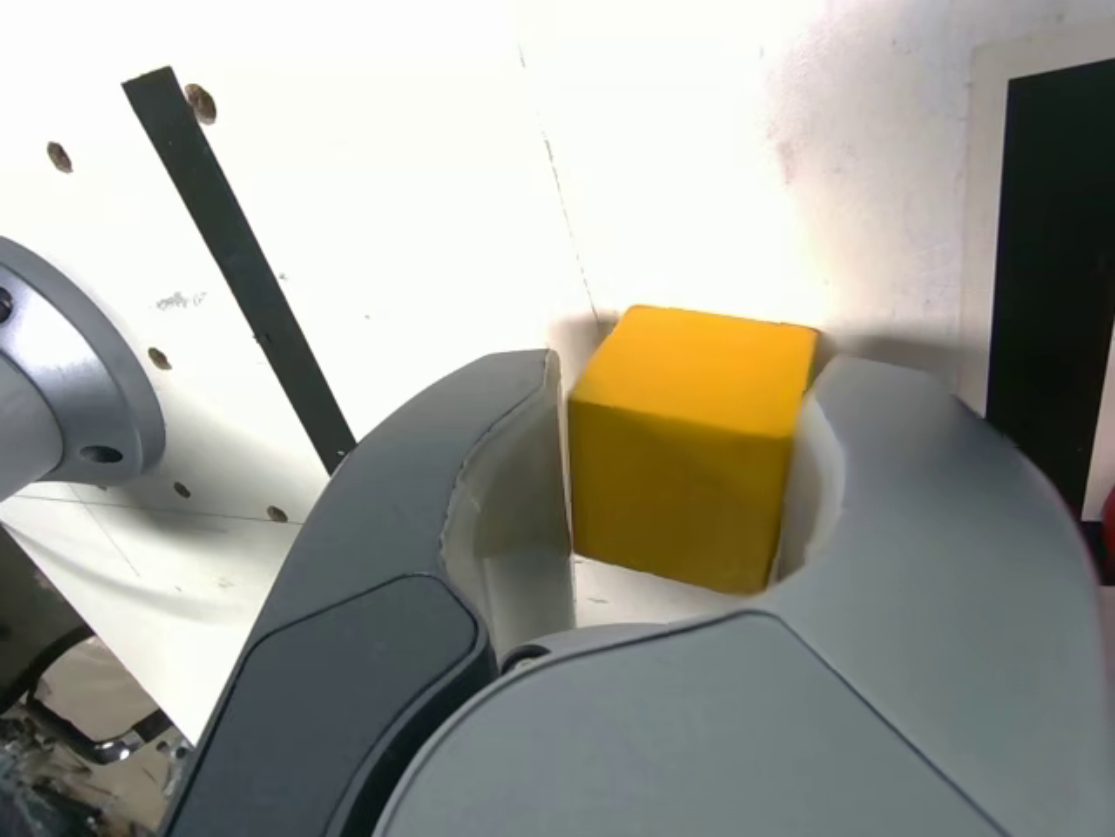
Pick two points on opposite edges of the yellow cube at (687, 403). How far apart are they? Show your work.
Physical size ≈ 5.5 cm
Edges: (652, 573), (707, 312)
Apparent size = sqrt((707 - 652)^2 + (573 - 312)^2) = 267 px
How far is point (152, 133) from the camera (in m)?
0.178
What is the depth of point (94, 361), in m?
0.231
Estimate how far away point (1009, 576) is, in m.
0.064
